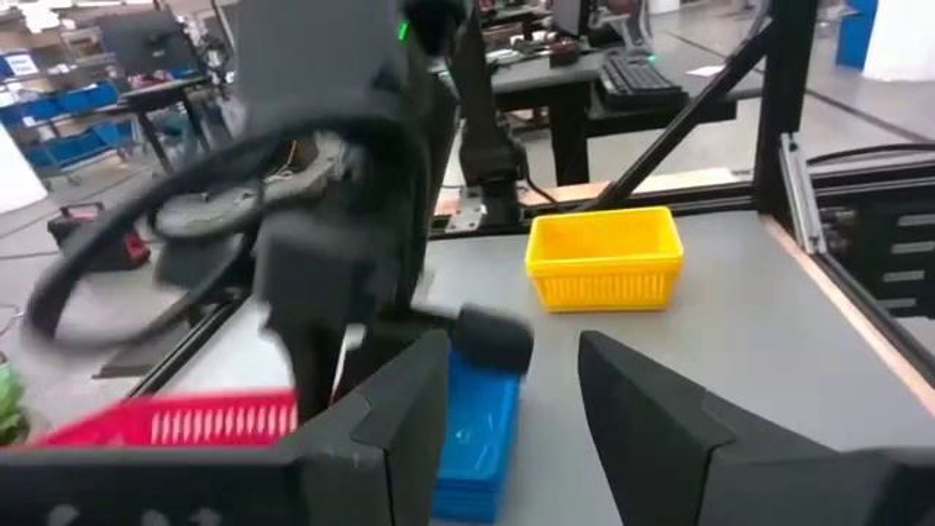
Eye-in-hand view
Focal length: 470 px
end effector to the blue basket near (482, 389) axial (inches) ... 10.8
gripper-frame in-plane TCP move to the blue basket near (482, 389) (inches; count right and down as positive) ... (0.0, 7.8)
